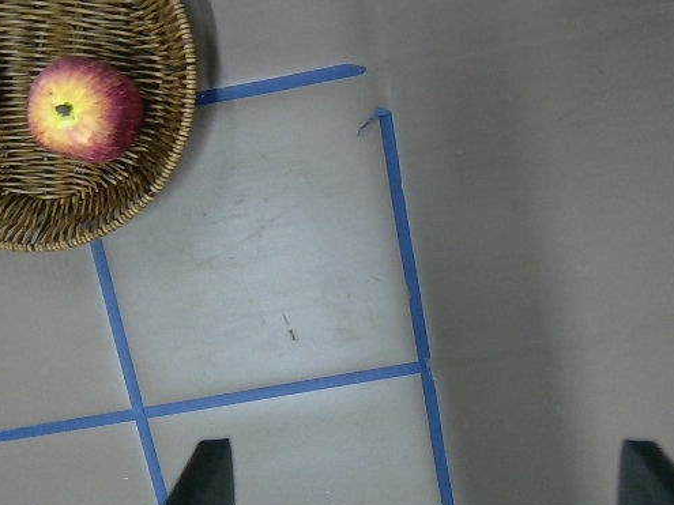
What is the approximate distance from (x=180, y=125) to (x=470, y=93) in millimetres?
208

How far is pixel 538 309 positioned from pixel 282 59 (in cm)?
27.2

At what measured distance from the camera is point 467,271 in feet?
1.602

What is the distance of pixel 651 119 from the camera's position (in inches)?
17.87

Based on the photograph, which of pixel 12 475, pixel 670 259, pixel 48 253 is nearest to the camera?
pixel 670 259

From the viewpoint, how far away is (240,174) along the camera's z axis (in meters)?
0.485

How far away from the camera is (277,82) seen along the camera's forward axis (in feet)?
1.532

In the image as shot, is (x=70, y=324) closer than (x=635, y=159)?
No

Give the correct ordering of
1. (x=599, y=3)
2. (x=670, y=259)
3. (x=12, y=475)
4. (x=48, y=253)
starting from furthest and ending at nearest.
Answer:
(x=12, y=475), (x=48, y=253), (x=670, y=259), (x=599, y=3)

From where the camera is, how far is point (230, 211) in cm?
49.2

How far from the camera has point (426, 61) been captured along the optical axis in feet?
1.499

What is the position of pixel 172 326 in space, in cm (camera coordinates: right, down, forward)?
(-13.1, 5.9, 51.5)

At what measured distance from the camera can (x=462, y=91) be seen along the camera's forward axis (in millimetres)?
460

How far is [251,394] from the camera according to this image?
52.3 cm

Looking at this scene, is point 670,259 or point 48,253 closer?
point 670,259

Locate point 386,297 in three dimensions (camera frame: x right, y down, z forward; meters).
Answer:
(0.038, 0.035, 0.498)

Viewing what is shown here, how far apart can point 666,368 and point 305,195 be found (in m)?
0.317

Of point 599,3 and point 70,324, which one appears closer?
point 599,3

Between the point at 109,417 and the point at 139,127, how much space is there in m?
0.243

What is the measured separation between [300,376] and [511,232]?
203mm

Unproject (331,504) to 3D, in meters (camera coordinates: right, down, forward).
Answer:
(-0.004, 0.213, 0.540)

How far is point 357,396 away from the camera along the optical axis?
1.697 ft

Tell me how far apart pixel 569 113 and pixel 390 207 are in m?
0.149
